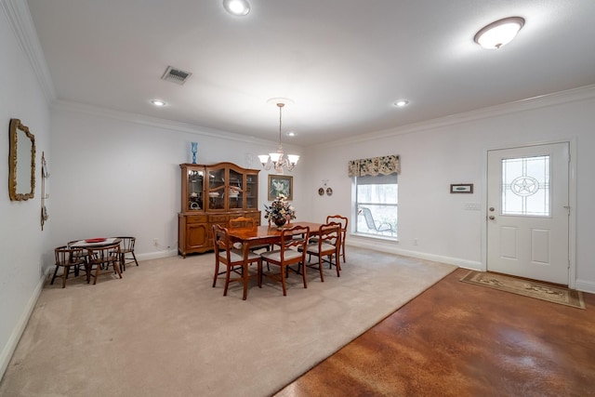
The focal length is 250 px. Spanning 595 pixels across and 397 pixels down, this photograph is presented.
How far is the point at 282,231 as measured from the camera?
10.0 feet

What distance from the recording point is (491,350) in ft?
6.59

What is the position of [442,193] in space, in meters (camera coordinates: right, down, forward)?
(2.58, -0.08, 4.49)

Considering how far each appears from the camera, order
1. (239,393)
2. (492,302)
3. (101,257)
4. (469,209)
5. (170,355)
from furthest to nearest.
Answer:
(469,209)
(101,257)
(492,302)
(170,355)
(239,393)

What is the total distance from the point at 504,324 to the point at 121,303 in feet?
12.7

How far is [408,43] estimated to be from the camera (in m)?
2.21

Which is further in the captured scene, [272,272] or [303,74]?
[272,272]

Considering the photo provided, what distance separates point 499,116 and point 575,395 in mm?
3616

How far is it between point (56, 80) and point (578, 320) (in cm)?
620

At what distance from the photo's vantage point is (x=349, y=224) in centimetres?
595

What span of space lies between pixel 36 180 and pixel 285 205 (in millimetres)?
2849

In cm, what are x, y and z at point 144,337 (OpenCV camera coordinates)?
(-128, 116, 212)

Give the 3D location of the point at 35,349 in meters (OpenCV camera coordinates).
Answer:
(-2.00, 1.15, 1.94)

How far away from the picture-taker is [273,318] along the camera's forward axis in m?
2.46

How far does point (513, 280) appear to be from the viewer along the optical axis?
11.7 ft

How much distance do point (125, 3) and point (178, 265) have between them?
3500mm

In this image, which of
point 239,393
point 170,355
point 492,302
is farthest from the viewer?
point 492,302

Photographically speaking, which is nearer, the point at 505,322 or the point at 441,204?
the point at 505,322

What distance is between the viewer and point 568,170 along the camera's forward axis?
3293mm

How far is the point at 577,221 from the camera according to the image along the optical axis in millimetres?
3242

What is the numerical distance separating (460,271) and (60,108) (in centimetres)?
654

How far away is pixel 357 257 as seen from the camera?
4.82m

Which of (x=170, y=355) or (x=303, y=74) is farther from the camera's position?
(x=303, y=74)
